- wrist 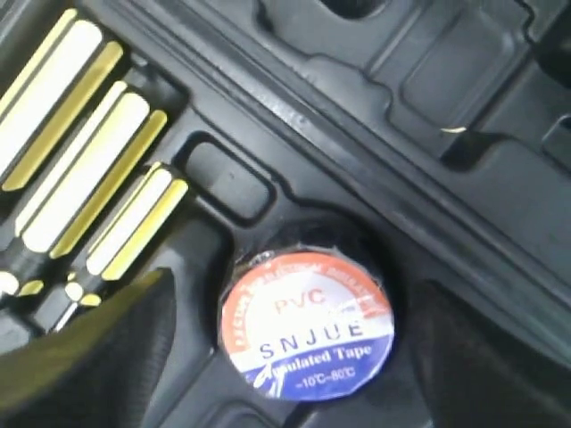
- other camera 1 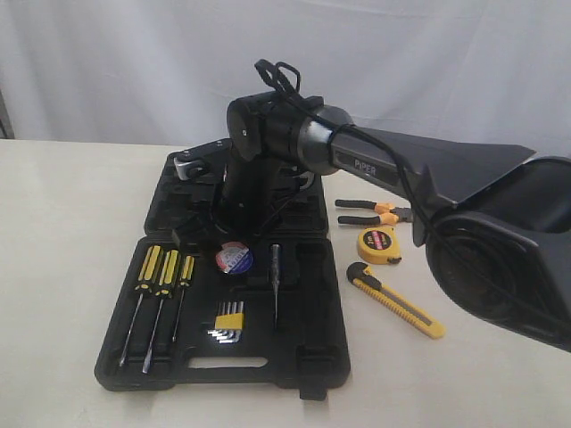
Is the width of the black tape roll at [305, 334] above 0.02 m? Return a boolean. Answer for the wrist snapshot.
True
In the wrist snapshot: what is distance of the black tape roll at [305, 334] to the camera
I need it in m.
About 0.13 m.
